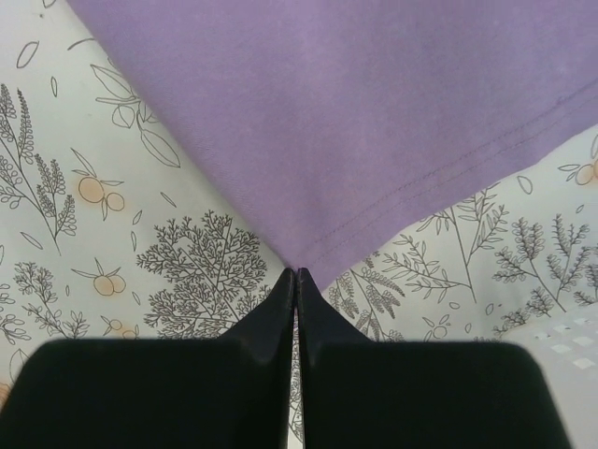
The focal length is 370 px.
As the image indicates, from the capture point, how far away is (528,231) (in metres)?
0.18

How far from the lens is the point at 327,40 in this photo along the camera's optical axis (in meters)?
0.14

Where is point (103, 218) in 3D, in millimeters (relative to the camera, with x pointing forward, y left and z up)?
(165, 88, 5)

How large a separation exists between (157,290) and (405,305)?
0.13 metres

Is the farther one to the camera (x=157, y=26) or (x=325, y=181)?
(x=325, y=181)

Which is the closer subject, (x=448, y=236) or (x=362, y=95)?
(x=362, y=95)

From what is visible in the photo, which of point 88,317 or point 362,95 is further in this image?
point 88,317

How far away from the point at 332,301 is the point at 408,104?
10.0 centimetres

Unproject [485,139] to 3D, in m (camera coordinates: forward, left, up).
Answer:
(0.162, -0.083, 0.039)

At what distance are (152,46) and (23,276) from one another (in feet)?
0.40

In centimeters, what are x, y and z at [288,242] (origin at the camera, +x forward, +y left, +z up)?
(17.3, 0.5, -0.7)

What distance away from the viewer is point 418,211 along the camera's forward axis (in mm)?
174

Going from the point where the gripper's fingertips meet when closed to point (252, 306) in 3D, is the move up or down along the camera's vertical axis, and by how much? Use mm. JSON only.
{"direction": "down", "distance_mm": 20}

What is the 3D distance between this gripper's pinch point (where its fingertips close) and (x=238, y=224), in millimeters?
40

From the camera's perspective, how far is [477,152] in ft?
0.54

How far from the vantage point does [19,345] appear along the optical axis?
0.607 feet

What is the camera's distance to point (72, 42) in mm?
139

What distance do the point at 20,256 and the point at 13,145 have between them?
0.170ft

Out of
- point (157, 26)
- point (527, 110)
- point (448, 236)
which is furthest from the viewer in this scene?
point (448, 236)

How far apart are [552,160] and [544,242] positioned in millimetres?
42

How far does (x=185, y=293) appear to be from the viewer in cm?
18.1

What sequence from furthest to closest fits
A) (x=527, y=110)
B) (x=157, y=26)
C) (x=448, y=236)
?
(x=448, y=236), (x=527, y=110), (x=157, y=26)

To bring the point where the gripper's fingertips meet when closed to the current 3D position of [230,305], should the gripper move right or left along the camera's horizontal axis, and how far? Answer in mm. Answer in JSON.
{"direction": "left", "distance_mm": 33}

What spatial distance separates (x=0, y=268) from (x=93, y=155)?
0.07 metres

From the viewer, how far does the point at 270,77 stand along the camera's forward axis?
14.6 centimetres

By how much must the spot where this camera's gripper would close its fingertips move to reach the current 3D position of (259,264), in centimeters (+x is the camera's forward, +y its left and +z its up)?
(2.8, 1.8, 0.2)

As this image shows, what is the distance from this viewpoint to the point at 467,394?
31 millimetres
